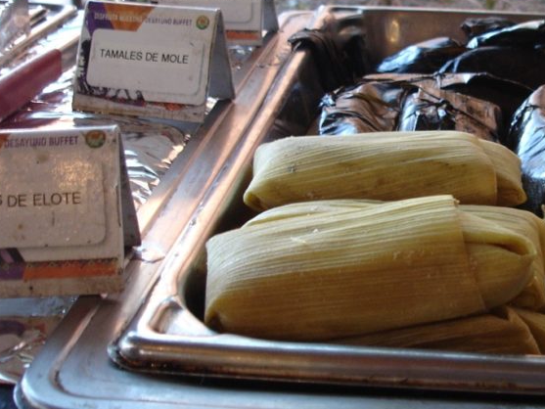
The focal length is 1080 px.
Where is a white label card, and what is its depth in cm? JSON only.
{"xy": [151, 61], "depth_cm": 62.8}
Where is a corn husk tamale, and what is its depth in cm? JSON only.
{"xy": [361, 271], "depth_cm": 46.7}
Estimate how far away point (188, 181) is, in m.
0.571
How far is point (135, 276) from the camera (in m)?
0.493
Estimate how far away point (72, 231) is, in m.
0.470
